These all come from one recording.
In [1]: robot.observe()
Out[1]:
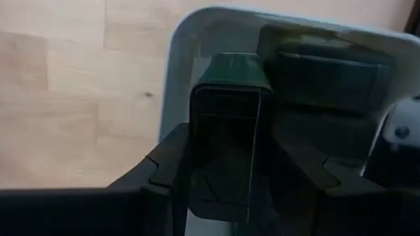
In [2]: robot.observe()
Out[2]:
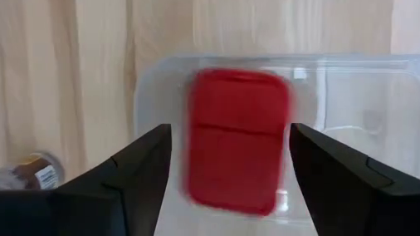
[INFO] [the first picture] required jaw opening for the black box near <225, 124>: 2.3 cm
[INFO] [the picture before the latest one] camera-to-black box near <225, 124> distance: 9.4 cm
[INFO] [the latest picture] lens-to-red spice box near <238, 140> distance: 12.0 cm
